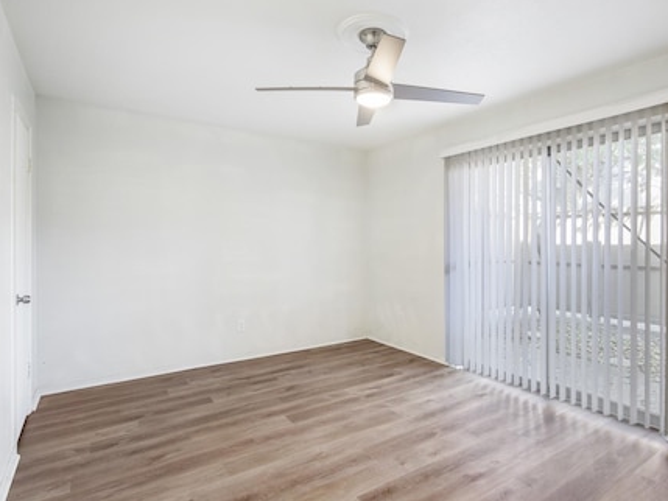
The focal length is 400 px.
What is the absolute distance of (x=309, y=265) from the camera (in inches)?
191

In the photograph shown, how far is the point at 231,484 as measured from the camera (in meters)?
2.17

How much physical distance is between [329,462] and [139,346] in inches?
95.4

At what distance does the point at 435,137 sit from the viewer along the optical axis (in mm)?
4104

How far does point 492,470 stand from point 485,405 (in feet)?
2.87

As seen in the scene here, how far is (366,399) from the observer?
319 cm

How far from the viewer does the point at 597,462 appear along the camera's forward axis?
2.11 meters

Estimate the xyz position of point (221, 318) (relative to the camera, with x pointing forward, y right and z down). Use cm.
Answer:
(433, -112, 70)

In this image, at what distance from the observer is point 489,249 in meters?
3.49

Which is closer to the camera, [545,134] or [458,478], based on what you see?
[458,478]

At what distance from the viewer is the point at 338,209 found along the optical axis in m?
5.03

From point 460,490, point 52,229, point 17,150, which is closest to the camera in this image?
point 460,490

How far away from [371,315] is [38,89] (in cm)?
388

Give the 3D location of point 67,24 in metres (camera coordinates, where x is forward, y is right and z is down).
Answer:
(2.38, -1.42, -1.23)

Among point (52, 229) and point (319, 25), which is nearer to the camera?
point (319, 25)

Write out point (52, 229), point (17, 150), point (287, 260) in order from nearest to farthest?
point (17, 150)
point (52, 229)
point (287, 260)

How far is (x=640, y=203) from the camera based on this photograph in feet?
7.86

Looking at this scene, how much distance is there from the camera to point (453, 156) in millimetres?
3847

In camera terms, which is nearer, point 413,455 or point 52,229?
point 413,455

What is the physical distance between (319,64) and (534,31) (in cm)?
132

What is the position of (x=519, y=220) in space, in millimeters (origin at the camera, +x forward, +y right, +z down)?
(3186, 1560, -254)

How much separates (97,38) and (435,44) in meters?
1.97

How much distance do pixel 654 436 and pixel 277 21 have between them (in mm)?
3339
